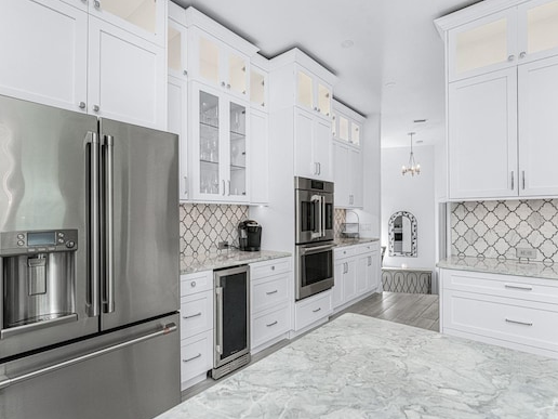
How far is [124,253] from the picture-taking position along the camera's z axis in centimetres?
174

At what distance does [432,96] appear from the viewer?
190 inches

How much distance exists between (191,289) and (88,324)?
845 mm

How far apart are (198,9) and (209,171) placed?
4.54 feet

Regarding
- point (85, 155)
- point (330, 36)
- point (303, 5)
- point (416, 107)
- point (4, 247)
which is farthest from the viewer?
point (416, 107)

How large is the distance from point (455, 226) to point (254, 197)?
201cm

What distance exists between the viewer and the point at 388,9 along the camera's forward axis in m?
2.73

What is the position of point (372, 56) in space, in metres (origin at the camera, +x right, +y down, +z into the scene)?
(1.03, -1.69, 3.57)

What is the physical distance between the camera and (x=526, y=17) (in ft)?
7.93

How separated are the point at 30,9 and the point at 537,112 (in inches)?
127

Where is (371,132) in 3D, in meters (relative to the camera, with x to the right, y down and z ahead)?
(1.65, -1.37, 5.75)

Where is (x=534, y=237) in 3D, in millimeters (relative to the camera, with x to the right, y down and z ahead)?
(2087, 230, 2639)

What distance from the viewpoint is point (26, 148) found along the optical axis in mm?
1399

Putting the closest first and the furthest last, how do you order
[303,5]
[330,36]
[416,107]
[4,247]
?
[4,247]
[303,5]
[330,36]
[416,107]

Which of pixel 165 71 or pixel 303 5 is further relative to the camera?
pixel 303 5

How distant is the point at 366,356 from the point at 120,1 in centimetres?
236

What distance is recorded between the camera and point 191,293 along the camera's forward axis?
2367mm

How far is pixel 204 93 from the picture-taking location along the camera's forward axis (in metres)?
2.87

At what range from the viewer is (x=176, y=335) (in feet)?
6.61

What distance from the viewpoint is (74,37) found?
5.64 feet

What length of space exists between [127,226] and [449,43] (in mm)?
2927

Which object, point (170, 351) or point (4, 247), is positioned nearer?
point (4, 247)
